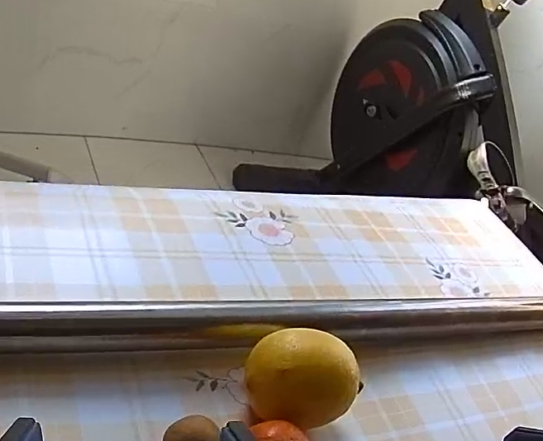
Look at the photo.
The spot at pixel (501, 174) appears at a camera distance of 0.94 m.
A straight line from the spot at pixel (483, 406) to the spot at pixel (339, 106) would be 1.19 m long.
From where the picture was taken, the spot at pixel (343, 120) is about 1.50 m away.
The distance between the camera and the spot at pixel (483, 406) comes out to 0.40 m.
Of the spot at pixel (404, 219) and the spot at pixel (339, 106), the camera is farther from the spot at pixel (339, 106).
